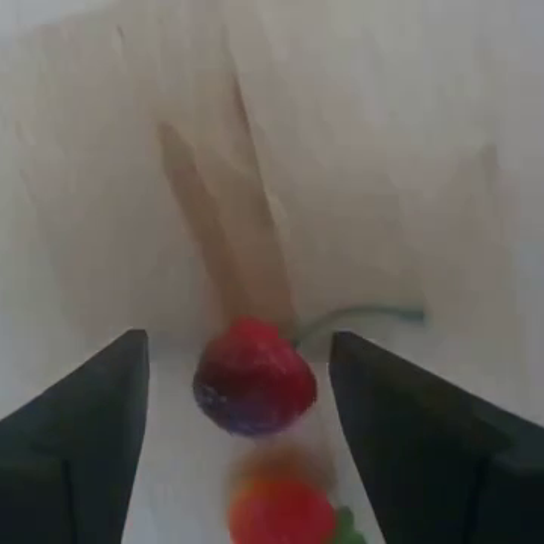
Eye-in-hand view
Please report the distance between the lens and the red berry.
Options: 10 cm | 20 cm | 14 cm
Answer: 10 cm
